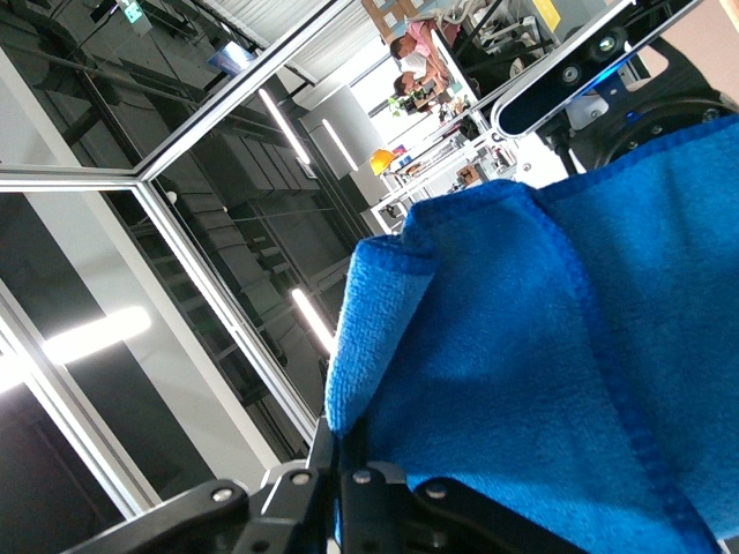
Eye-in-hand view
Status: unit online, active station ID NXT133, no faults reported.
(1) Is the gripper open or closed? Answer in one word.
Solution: Closed
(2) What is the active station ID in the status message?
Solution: NXT133
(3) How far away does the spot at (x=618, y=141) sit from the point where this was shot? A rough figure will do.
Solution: ~9 inches
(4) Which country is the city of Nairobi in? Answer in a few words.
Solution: Kenya
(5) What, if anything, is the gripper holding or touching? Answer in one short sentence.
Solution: The gripper is holding a blue cloth.
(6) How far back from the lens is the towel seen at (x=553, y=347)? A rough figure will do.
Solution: ~6 inches
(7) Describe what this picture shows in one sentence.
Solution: A black gripper holds up a blue cloth in a tilted view of a workspace with glass panels, ceiling lights, cluttered shelves and people in the background.
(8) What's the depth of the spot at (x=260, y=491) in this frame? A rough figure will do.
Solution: ~5 inches
